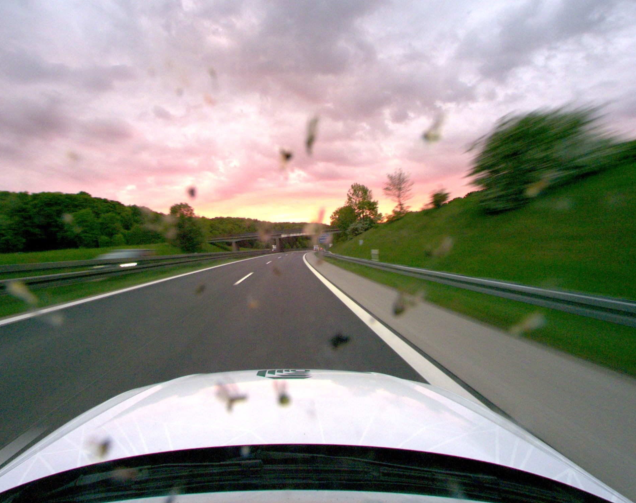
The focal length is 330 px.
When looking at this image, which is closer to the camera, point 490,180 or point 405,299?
point 405,299

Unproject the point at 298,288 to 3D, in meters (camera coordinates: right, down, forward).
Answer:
(-0.78, 1.35, 12.02)

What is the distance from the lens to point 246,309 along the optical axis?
796 cm

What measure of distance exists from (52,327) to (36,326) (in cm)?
43

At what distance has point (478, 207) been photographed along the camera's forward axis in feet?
79.9

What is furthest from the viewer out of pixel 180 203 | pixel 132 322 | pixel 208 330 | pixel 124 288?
pixel 180 203

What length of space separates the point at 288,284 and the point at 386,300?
15.7 feet

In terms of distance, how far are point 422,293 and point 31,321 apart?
9802 millimetres

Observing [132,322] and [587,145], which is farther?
[587,145]

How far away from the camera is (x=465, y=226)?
21.4 meters

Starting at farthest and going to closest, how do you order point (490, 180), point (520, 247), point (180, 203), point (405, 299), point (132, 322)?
point (180, 203), point (490, 180), point (520, 247), point (405, 299), point (132, 322)

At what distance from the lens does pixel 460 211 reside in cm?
2645

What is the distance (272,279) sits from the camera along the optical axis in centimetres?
1537

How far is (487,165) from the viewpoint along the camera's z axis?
20837 millimetres

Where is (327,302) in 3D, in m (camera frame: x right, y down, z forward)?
(0.19, 1.37, 9.02)

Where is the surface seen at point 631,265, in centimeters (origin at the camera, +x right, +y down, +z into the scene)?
(735, 33, 876)

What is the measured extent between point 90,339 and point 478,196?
71.2ft

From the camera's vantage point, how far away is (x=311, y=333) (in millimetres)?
5800

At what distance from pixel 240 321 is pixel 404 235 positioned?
26.2 m

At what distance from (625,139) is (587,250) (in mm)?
12552

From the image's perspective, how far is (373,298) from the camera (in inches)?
384

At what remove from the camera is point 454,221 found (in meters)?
24.7

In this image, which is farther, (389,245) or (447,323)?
(389,245)
